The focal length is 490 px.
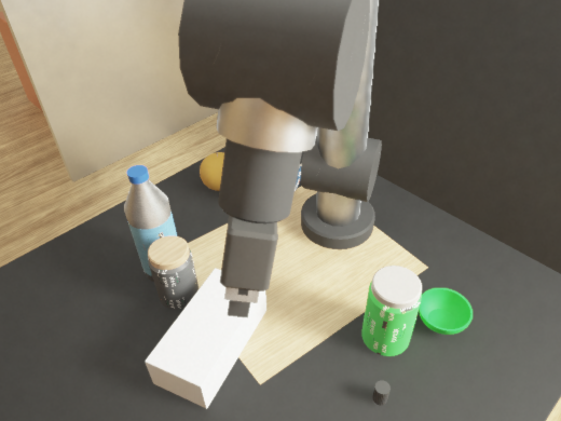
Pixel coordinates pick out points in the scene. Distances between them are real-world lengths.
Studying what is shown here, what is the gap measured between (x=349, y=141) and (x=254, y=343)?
34.7 centimetres

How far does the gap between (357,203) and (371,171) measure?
0.10 meters

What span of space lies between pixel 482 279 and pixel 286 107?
0.63 m

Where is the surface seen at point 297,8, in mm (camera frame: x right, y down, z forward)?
(11, -134, 328)

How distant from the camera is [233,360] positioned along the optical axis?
0.73 meters

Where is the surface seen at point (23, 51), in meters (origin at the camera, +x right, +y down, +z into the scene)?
(-0.953, -0.589, 1.854)

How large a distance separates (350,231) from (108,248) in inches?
17.75

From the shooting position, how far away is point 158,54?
226.2 cm

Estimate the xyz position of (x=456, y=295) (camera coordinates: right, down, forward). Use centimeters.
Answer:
(28.5, 13.7, 78.5)

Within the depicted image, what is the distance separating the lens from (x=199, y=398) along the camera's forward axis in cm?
67.5

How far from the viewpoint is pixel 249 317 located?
2.442 feet

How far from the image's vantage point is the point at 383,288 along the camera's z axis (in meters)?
0.67

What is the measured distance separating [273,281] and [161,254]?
0.678 feet

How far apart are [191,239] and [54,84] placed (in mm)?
1402

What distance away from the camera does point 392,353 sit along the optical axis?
731 millimetres

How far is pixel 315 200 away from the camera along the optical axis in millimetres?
959

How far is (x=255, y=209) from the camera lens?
402 millimetres

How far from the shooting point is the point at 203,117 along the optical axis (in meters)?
2.63
